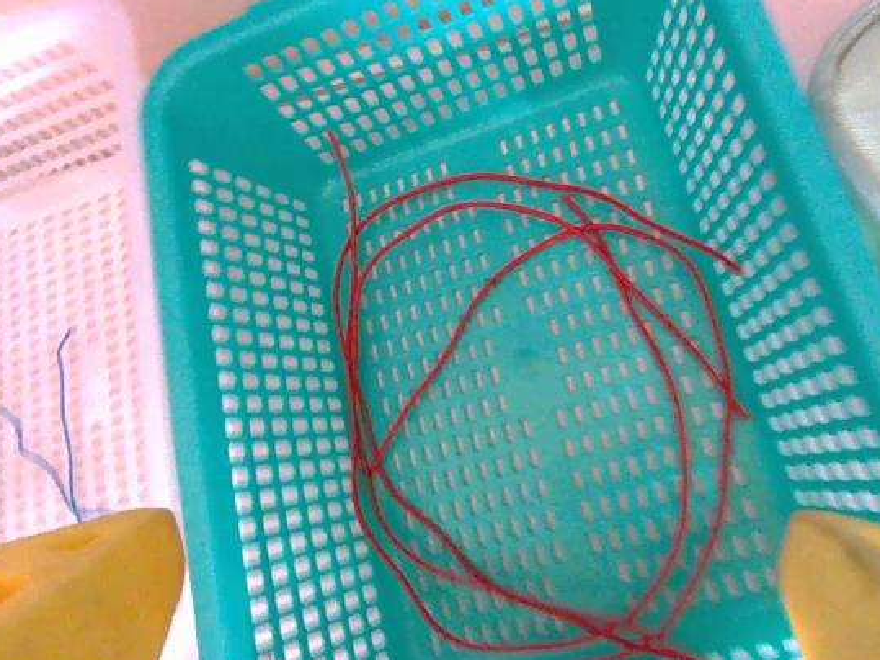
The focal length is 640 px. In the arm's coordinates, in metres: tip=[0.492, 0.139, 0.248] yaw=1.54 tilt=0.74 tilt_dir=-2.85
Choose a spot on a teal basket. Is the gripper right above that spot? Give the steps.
Teal basket: at (604, 56)
Spot straight below the gripper: (609, 486)
Gap right in the picture ~ 0.006 m
Gap up in the picture ~ 0.217 m
Picture right, in the arm's axes = (cos(yaw), sin(yaw)) = (cos(1.54), sin(1.54)) = (0.031, 1.000)
Picture up, in the arm's axes = (-sin(yaw), cos(yaw)) = (-1.000, 0.031)
Move = gap right * picture right + gap up * picture up = 0.006 * (0.031, 1.000) + 0.217 * (-1.000, 0.031) = (-0.217, 0.013) m
Goal = tip + move = (0.492, 0.139) + (-0.217, 0.013) = (0.275, 0.152) m
Distance to move = sqrt((-0.217)**2 + 0.013**2) = 0.217 m
Lined up (within 0.02 m)? 0.217 >= 0.02, so no
